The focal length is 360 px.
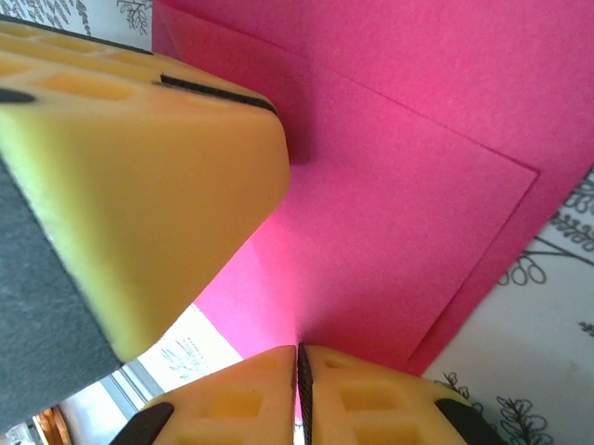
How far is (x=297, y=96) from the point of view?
0.221 ft

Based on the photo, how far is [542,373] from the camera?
0.054m

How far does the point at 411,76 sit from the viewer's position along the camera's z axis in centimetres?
5.2

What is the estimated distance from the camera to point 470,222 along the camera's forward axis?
0.175 feet

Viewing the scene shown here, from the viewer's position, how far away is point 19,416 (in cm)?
4.8

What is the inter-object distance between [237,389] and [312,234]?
3.4 cm

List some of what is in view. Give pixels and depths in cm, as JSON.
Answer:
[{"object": "paper", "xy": [400, 205], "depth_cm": 6.0}]

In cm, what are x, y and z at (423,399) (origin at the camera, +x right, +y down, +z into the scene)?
(2.2, 3.1, 6.3)

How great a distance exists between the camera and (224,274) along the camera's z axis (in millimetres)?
107

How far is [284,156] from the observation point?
6.3 centimetres

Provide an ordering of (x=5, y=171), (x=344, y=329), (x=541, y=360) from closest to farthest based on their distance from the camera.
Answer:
1. (x=5, y=171)
2. (x=541, y=360)
3. (x=344, y=329)

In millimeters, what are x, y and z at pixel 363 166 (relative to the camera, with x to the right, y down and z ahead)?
(11, -10, 63)

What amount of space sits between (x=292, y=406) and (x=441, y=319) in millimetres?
31

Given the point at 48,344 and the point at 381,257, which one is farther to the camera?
the point at 381,257

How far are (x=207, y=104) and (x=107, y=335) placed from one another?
0.034m

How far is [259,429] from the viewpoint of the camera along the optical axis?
2.18 inches

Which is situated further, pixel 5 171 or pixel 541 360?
pixel 541 360

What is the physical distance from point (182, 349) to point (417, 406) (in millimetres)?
115
